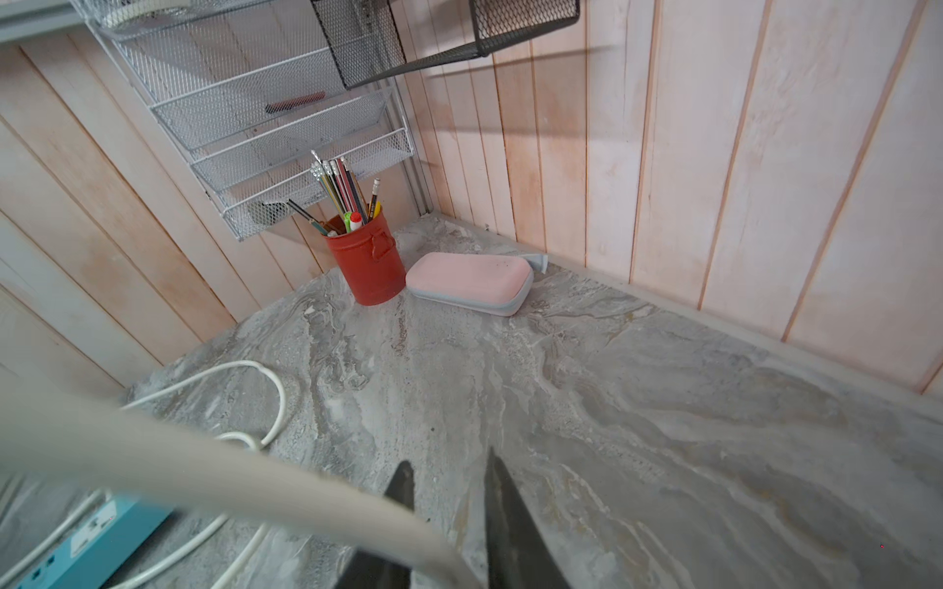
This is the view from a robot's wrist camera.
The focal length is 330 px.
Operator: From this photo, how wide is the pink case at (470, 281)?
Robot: 77 millimetres.
